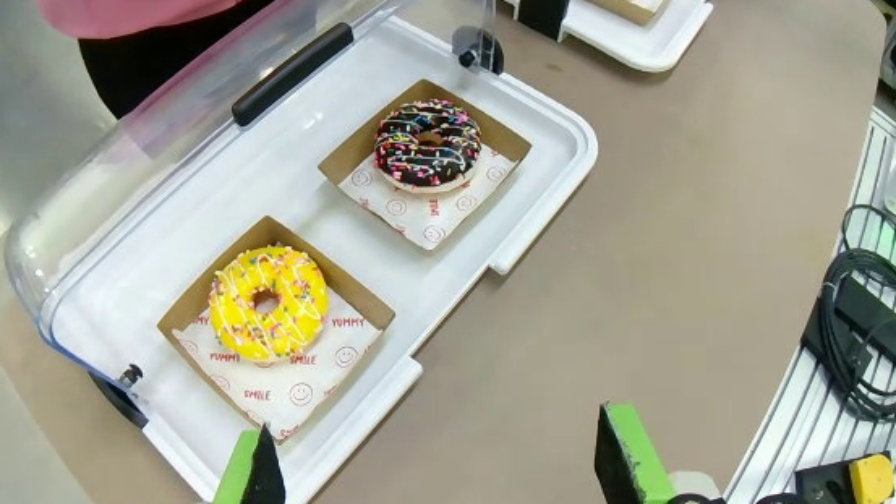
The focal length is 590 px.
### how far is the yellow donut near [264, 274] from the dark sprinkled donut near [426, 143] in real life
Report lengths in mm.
176 mm

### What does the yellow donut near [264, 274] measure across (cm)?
9.2 cm

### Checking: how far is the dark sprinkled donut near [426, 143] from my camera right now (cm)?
49.6 cm

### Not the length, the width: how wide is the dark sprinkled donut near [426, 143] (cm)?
9.1 cm

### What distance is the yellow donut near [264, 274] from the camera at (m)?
0.444 m

